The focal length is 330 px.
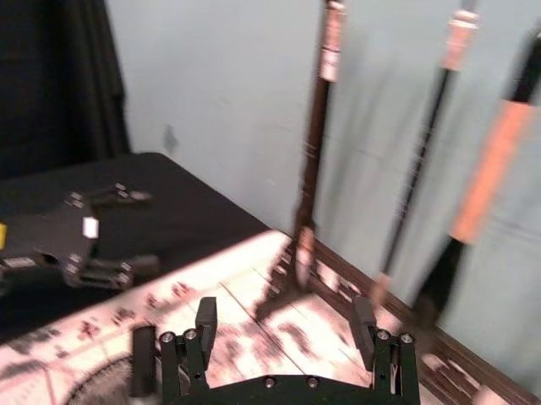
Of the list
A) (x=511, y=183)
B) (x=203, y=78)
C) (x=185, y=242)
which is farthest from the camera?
(x=203, y=78)

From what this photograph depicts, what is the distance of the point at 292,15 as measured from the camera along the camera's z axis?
1.473ft

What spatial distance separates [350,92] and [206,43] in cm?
36.5

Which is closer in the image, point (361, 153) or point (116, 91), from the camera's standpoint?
point (361, 153)

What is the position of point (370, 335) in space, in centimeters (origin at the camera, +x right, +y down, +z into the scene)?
(4.4, 5.7, 14.1)

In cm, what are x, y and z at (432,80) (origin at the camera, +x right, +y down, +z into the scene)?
(16.3, -12.2, 32.9)

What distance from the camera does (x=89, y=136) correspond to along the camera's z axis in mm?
930

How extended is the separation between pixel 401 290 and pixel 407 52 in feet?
0.898

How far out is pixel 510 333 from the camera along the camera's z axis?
32.3cm

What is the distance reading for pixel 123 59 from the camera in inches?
42.40

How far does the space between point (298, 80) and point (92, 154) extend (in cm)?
73.2

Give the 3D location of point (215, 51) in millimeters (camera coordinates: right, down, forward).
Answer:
(-98, -283, 622)

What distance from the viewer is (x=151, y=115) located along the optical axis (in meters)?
0.984

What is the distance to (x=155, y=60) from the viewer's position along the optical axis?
86.5 cm

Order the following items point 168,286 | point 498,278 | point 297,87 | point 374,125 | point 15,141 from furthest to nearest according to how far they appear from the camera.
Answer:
point 15,141 > point 297,87 > point 168,286 > point 374,125 > point 498,278

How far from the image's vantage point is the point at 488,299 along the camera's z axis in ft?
1.089

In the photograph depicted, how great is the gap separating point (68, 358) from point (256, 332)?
8.01 inches

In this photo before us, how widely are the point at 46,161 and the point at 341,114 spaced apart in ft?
2.739

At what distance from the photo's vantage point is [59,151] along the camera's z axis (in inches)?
35.90

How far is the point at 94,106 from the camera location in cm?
90.7

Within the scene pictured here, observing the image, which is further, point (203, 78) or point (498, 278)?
point (203, 78)

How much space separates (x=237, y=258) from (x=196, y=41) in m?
0.459

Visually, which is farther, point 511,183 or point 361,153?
point 361,153
